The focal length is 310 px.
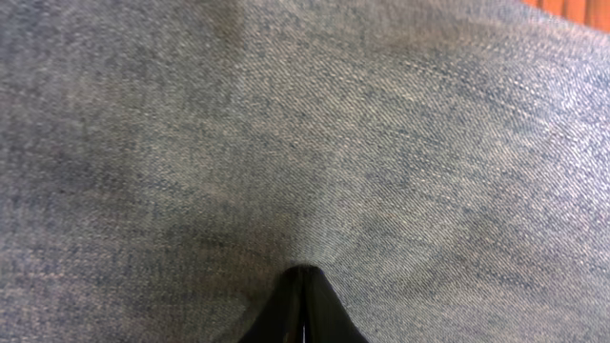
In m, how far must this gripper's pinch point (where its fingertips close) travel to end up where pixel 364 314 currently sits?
0.022

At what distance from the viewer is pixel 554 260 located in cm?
9.9

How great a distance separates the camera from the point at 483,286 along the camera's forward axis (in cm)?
9.8

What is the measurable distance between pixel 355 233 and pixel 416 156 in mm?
29

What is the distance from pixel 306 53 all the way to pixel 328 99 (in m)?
0.014

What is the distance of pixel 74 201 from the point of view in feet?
0.282

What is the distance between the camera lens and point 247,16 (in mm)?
84

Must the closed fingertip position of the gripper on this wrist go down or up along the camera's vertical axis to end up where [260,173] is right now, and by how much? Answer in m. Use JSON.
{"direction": "up", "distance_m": 0.034}

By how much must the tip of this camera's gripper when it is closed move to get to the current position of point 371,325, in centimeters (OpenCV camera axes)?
(2.2, 1.4, 0.1)

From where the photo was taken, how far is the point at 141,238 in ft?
0.290

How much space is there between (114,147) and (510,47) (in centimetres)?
11.7

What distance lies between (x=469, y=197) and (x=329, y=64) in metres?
0.058

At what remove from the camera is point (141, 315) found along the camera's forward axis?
91mm

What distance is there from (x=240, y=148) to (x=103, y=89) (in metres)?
0.040

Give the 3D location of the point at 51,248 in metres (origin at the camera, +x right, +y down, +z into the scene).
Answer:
(-0.071, 0.022, 0.087)

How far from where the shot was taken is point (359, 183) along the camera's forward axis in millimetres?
91

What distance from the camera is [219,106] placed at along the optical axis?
0.282 ft

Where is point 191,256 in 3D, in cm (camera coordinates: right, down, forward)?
(-3.2, 2.5, 9.0)

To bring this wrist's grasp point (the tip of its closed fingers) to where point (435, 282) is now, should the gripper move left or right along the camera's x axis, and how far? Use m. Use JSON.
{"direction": "right", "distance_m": 0.042}

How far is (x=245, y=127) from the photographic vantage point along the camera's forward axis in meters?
0.087

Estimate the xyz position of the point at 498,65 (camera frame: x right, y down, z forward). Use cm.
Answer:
(5.8, -3.1, 9.1)

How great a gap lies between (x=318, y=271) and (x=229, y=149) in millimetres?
43
